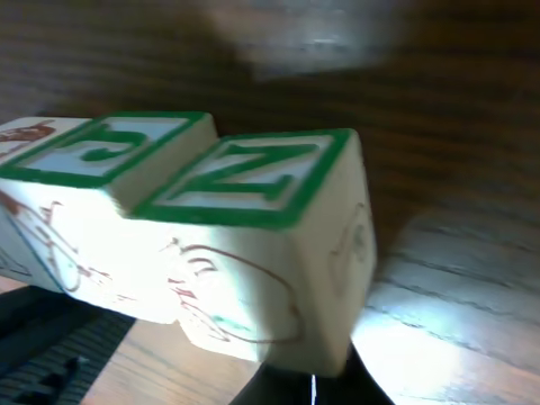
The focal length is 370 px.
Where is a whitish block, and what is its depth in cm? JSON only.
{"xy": [69, 187], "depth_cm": 5.6}
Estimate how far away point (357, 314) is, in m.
0.07
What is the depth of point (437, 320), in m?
0.08
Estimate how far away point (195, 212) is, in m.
0.05
